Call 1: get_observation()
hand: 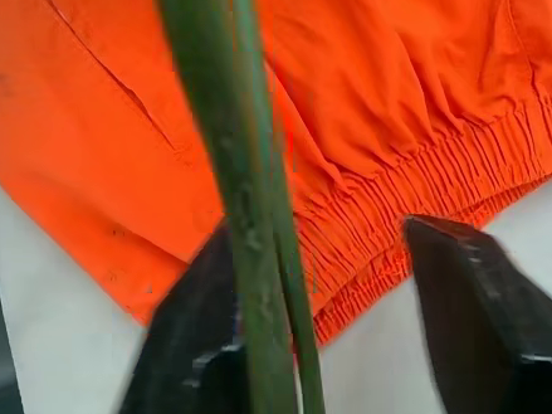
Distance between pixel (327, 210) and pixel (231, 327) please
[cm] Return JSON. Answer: {"answer_cm": 8.3}
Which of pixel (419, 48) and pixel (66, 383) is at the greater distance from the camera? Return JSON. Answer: {"answer": "pixel (66, 383)"}
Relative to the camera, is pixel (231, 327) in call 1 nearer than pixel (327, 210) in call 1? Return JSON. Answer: {"answer": true}
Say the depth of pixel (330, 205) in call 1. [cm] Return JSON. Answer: {"answer_cm": 14.3}
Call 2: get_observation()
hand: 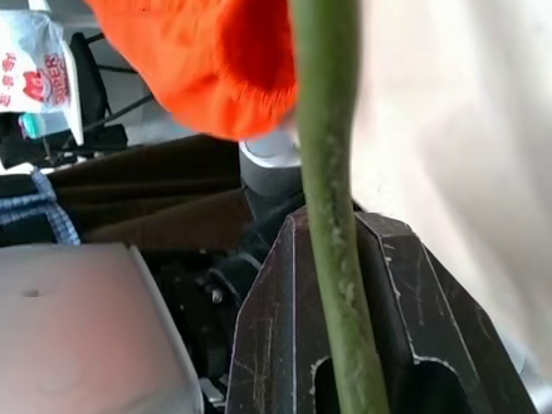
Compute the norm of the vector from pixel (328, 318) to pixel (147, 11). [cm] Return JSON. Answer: {"answer_cm": 18.7}
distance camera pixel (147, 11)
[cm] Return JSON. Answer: {"answer_cm": 21.0}
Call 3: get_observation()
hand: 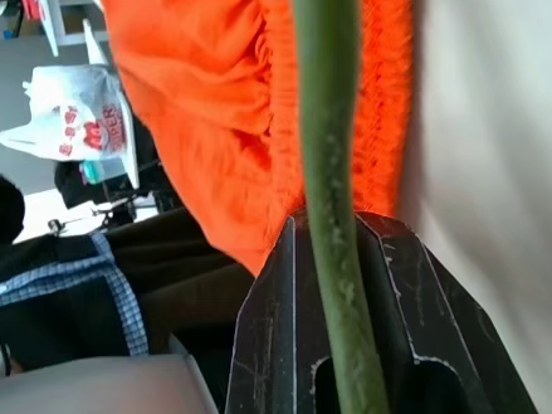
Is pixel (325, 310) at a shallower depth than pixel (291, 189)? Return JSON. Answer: {"answer": true}
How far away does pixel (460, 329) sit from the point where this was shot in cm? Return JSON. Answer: {"answer_cm": 6.2}
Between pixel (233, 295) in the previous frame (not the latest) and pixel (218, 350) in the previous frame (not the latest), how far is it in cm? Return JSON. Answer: {"answer_cm": 4.2}
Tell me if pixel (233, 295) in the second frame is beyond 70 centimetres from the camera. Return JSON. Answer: {"answer": false}
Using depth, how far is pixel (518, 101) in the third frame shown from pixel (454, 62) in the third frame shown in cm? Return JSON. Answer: {"answer_cm": 1.8}
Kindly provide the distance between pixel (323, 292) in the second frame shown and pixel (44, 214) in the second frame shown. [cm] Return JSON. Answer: {"answer_cm": 77.0}
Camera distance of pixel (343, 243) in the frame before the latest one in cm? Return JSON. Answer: {"answer_cm": 6.6}
